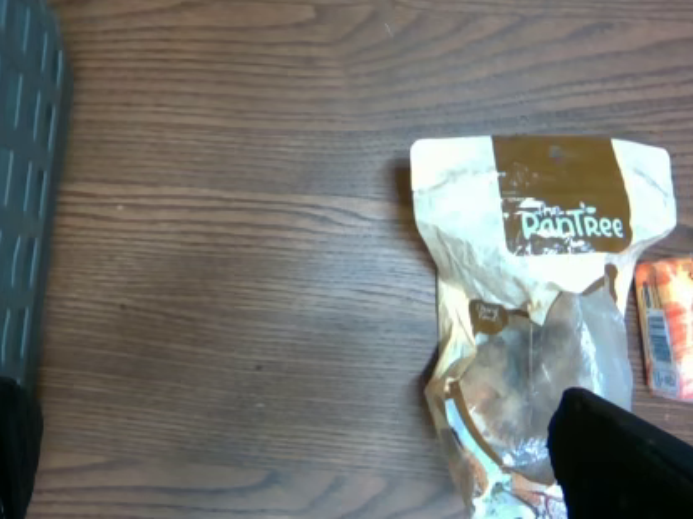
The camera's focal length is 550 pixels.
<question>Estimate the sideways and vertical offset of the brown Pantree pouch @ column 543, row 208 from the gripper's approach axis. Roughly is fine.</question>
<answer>13 cm to the right, then 4 cm down</answer>
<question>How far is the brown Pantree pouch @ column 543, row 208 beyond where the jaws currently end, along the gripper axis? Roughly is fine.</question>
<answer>18 cm</answer>
